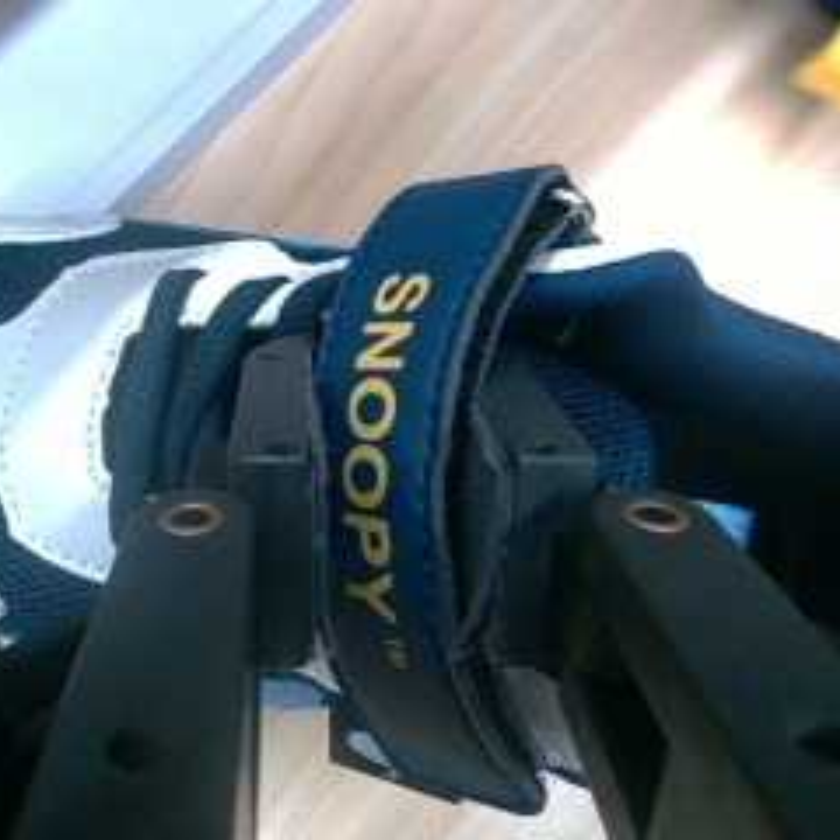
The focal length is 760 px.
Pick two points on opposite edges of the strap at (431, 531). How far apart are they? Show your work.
Actual size ≈ 8.0 cm
Opposite edges: (421, 785), (447, 184)
Apparent size = sqrt((447 - 421)^2 + (785 - 184)^2) = 602 px
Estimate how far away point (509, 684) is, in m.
0.092
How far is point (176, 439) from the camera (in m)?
0.109
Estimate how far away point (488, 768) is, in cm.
9.4
